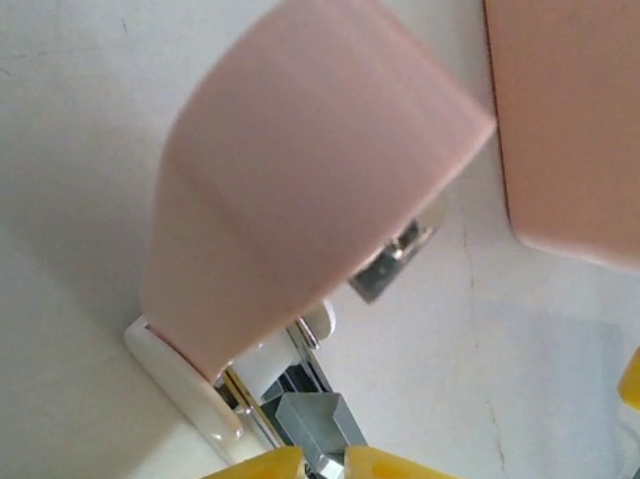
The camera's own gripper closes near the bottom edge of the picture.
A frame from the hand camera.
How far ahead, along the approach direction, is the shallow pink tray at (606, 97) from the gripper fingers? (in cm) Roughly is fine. Still 7 cm.
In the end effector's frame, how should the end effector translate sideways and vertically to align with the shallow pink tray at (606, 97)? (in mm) The in-plane displacement from the gripper axis to the shallow pink tray at (606, 97) amounts to 72 mm right and 57 mm up.
